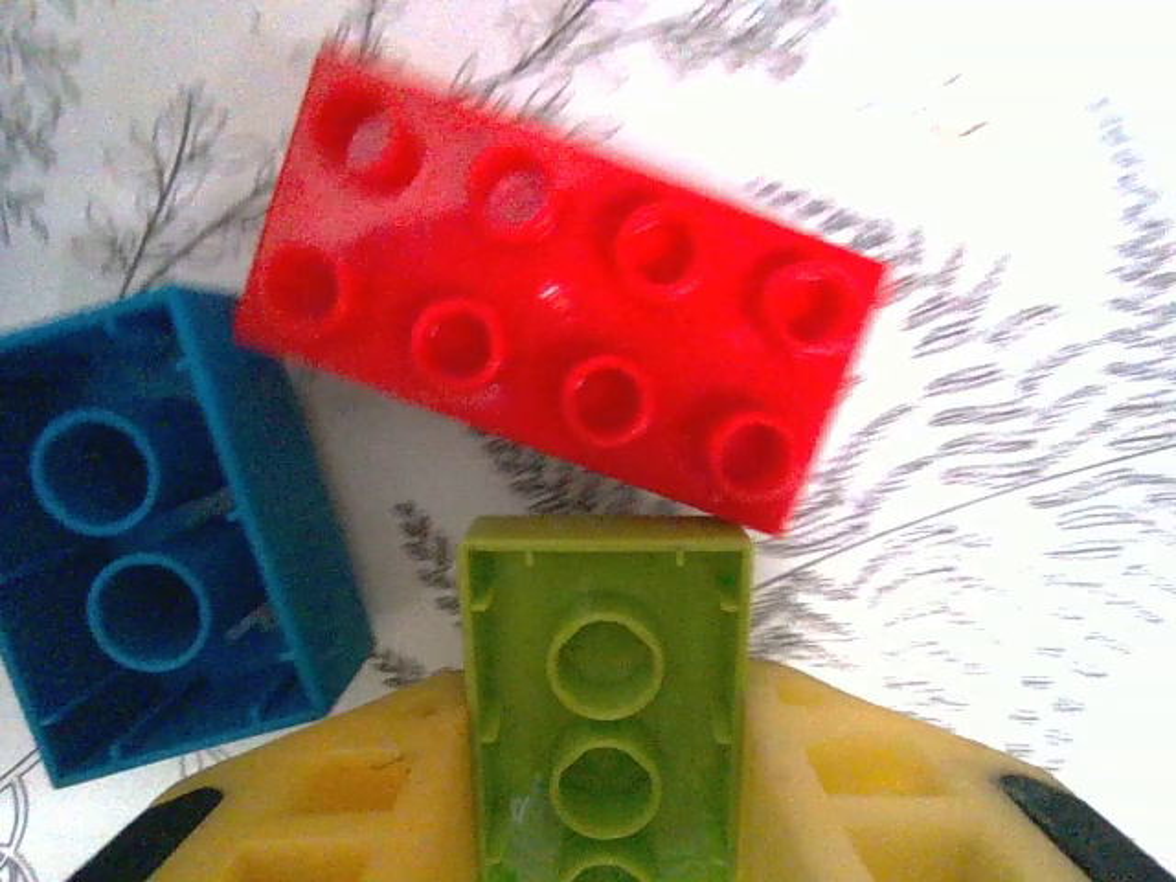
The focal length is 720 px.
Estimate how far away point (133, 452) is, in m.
0.085
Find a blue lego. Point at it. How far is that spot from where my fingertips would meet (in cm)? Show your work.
Where the fingertips would meet: pixel (608, 704), depth ≈ 9.4 cm
Blue lego: pixel (180, 607), depth ≈ 8.8 cm
Ahead = object depth − fingertip depth = 8.8 − 9.4 = -0.6 cm
Right of the fingertips ≈ -5.3 cm
Down from the fingertips ≈ -1.4 cm
Straight-line distance = √(ahead² + right² + down²) = √((-0.6)² + (-5.3)² + (-1.4)²) = 5.5 cm
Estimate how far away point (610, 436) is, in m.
0.074
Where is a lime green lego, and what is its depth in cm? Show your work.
Location: (607, 623)
Opposite edges: (469, 699), (743, 699)
Span in pixels = 743 − 469 = 274 px
Physical span ≈ 3.0 cm
Distance = focal length × physical span ÷ span in pixels = 720 × 3.0 ÷ 274 = 7.9 cm
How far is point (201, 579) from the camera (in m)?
0.079
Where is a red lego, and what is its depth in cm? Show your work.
Location: (484, 267)
Opposite edges: (276, 191), (834, 403)
Span in pixels = √((834 − 276)² + (403 − 191)²) = 597 px
Physical span ≈ 6.1 cm
Distance = focal length × physical span ÷ span in pixels = 720 × 6.1 ÷ 597 = 7.4 cm
